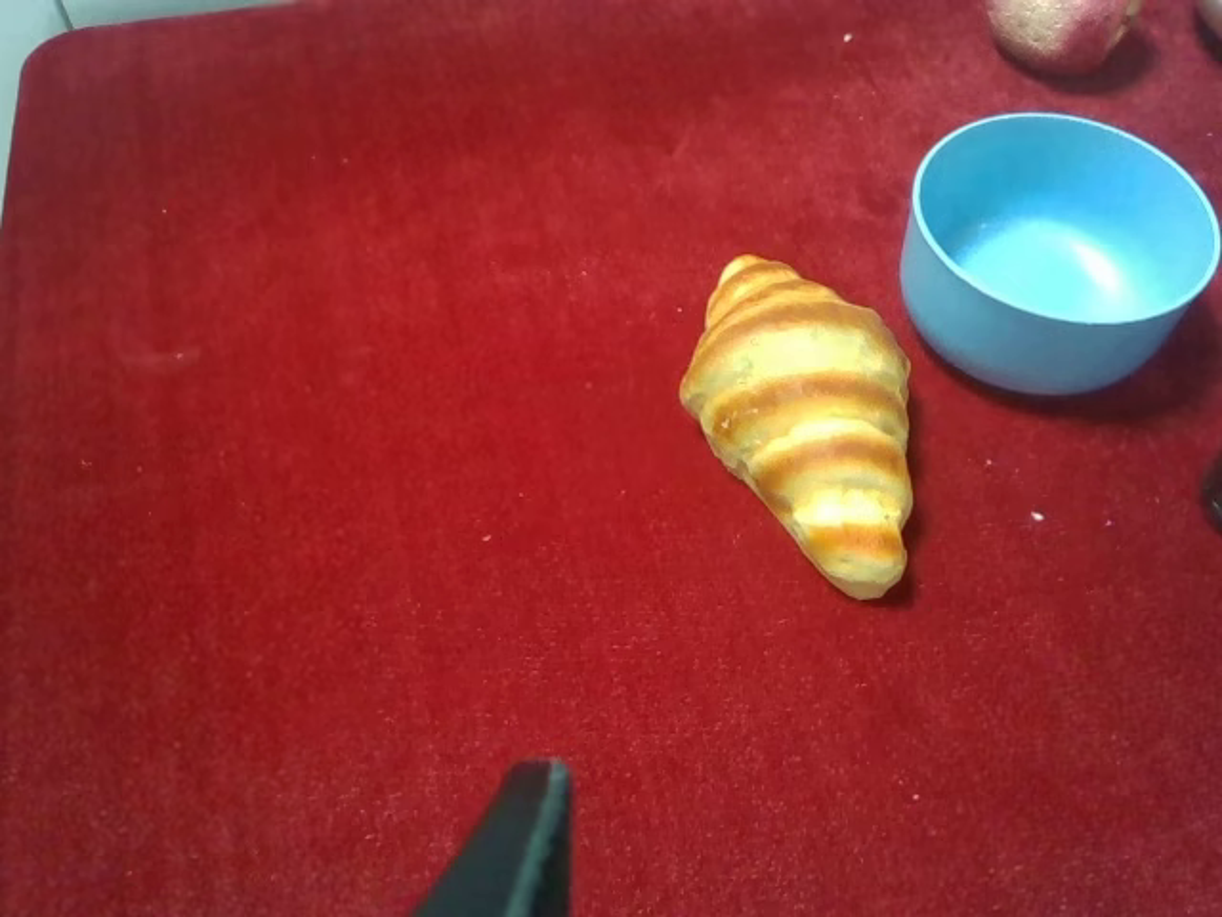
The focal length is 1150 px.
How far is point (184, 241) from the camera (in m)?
0.468
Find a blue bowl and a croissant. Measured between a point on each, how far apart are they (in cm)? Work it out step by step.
Blue bowl: pixel (1062, 243), depth ~ 46.2 cm
Croissant: pixel (795, 381), depth ~ 38.1 cm
Difference across the image ~ 13.2 cm
Depth difference = 46.2 - 38.1 = 8.1 cm
Distance = sqrt(difference across the image**2 + depth difference**2) = sqrt(13.2**2 + 8.1**2) = 15.5 cm
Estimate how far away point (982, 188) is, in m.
0.456
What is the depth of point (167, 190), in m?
0.484
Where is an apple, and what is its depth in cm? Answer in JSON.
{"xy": [1058, 37], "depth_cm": 52.4}
